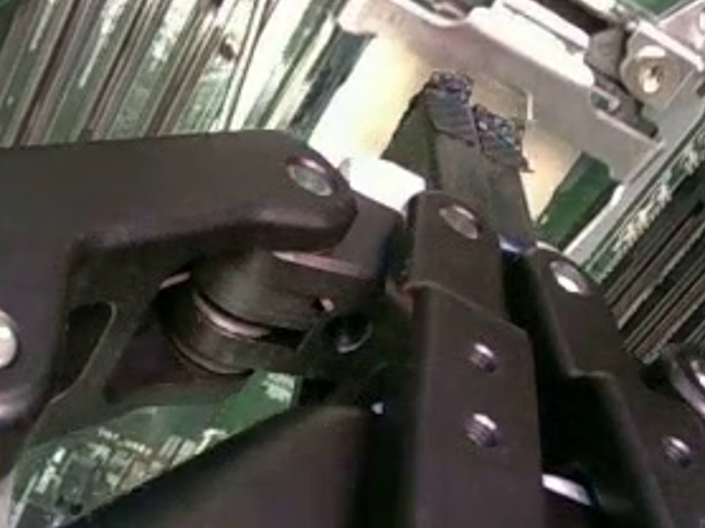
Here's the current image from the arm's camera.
Estimate the camera's range to the spot at (508, 148). (Unit: centimeters)
15.5 cm.
How far away does the spot at (414, 257) sit from the point where this was shot in centimeters?
10.8 cm.
Can you estimate how far the spot at (97, 415) is from the spot at (320, 506) in centimeters?
3.3 cm.
